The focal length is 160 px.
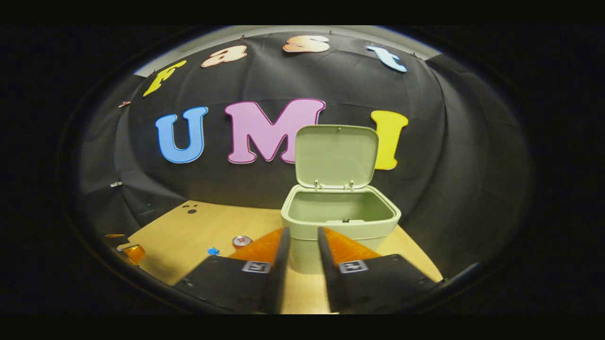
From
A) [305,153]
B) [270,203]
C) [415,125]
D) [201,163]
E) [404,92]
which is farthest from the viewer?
[270,203]

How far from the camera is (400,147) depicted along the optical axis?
532 millimetres

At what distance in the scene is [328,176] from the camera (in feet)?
1.291

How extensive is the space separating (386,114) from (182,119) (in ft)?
2.797

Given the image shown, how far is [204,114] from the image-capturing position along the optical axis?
1.513ft

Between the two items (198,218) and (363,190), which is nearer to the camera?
(363,190)

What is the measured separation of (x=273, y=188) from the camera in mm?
659

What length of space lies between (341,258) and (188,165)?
30.53 inches

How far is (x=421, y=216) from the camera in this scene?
25.48 inches

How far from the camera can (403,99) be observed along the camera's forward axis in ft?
1.420

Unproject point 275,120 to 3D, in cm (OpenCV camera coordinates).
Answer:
(-9.7, -21.6, 49.4)

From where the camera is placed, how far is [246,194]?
69.2 cm

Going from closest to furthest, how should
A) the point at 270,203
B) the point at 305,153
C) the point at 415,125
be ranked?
1. the point at 305,153
2. the point at 415,125
3. the point at 270,203

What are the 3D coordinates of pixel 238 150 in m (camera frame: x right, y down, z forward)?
(-0.256, -0.105, 0.550)

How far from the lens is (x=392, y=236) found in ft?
1.574

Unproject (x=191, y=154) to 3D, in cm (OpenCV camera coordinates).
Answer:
(-51.0, -10.1, 53.8)

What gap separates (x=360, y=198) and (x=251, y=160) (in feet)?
1.420

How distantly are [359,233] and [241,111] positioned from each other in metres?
0.550

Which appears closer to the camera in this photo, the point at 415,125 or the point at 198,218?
the point at 415,125

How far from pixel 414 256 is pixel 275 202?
2.209 feet

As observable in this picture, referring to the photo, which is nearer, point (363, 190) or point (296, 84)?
point (363, 190)

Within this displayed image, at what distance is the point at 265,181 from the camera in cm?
63.3

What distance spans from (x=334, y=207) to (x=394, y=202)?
19.49 inches
